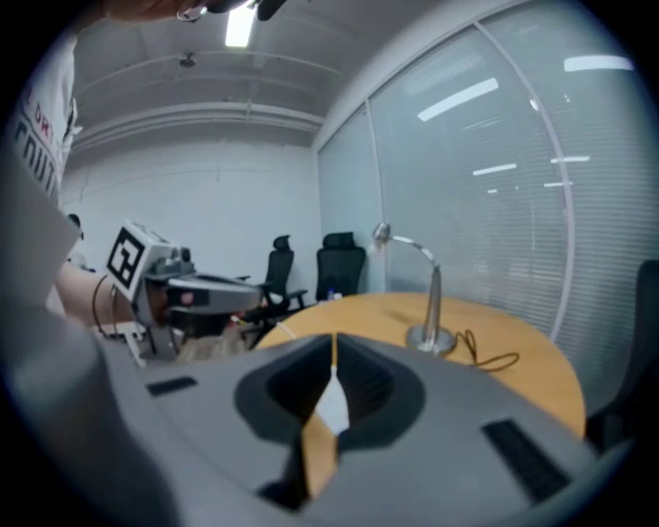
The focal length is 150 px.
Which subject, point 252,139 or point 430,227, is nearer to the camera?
point 430,227

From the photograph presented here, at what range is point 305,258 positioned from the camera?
2.196m

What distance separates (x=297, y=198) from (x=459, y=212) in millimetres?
1975

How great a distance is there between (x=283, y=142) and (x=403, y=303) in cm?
262.9

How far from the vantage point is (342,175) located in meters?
1.558

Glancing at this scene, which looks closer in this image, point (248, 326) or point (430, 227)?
point (430, 227)

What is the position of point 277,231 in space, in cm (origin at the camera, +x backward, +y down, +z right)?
(-202.7, -38.3, -74.9)

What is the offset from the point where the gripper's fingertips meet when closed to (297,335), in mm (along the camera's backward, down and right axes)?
(-411, 222, -120)

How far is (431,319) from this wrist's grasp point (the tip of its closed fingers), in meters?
0.419

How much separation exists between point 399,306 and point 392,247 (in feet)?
1.717

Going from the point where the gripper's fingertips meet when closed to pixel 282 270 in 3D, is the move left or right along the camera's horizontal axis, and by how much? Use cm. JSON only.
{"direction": "left", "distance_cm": 54.1}

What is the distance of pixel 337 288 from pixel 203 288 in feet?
4.394

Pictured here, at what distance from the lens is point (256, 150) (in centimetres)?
184.1

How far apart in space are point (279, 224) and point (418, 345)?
2051mm

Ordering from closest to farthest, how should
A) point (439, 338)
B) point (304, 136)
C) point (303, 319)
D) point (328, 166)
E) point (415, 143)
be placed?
point (439, 338) < point (303, 319) < point (415, 143) < point (328, 166) < point (304, 136)

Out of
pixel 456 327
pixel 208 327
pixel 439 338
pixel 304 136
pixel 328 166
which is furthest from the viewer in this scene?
pixel 304 136

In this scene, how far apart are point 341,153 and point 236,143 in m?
1.575

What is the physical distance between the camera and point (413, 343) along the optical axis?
391mm

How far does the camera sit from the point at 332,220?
1.865 meters

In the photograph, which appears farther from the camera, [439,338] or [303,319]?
[303,319]

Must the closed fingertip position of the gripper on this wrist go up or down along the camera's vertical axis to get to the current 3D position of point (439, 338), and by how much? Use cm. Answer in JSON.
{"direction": "down", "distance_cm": 18.5}

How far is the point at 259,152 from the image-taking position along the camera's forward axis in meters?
1.861

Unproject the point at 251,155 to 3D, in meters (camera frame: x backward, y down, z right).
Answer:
(-1.818, -1.473, -1.148)

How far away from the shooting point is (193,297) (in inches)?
5.04

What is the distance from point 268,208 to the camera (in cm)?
196.2

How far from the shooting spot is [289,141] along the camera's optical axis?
203.4 centimetres

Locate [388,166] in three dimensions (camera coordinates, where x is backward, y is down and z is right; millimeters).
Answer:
(-1018, -695, 422)
